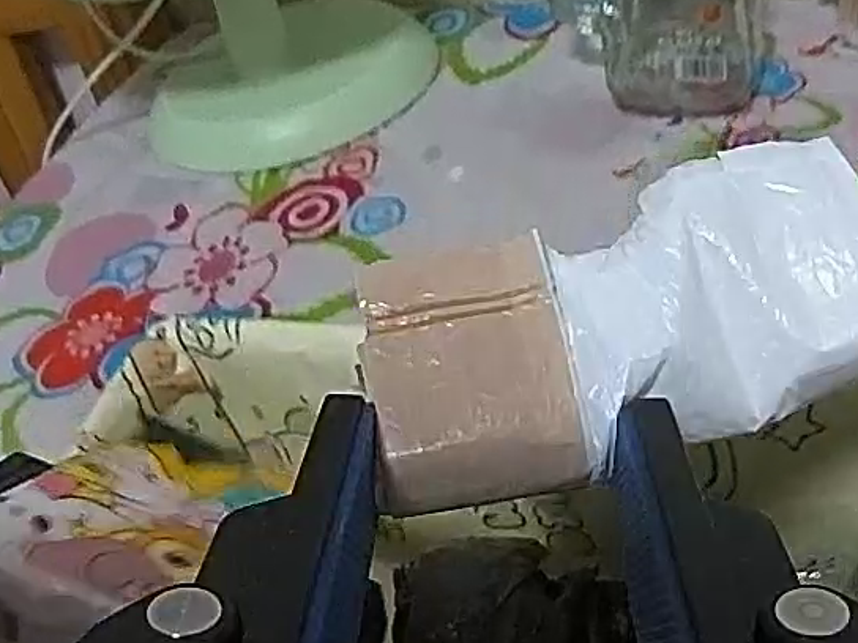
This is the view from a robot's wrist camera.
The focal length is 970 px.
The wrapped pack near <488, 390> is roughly 0.026 m across.
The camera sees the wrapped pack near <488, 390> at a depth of 0.120 m.
